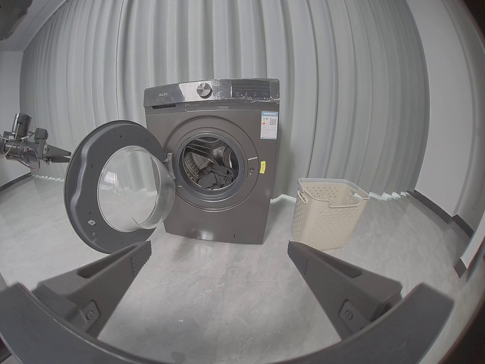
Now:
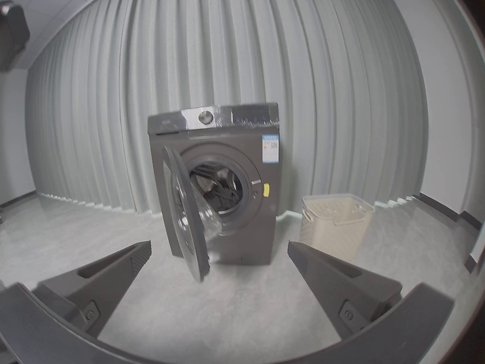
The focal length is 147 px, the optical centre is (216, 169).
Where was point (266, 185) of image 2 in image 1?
[263, 162]
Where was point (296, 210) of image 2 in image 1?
[291, 193]
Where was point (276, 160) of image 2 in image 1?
[274, 137]
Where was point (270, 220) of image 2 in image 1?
[264, 202]
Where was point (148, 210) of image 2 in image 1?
[143, 187]
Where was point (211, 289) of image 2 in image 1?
[203, 266]
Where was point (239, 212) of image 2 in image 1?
[234, 189]
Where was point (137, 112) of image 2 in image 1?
[134, 89]
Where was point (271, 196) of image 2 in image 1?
[267, 174]
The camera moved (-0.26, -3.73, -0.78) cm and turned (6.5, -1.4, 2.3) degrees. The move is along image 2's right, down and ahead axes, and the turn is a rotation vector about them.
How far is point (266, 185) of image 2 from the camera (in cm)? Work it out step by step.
Match in image 1: (263, 162)
Lens distortion: small
Without the rotation = (263, 162) rotated by (-6.5, 1.4, -2.3) degrees = (267, 177)
Shift in y = 177 − 185 = -8 px, too small to triangulate
Estimated depth ≈ 61.2 cm
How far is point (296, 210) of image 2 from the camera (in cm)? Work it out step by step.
Match in image 1: (291, 193)
Lens distortion: too large to triangulate
Estimated depth ≈ 119.3 cm
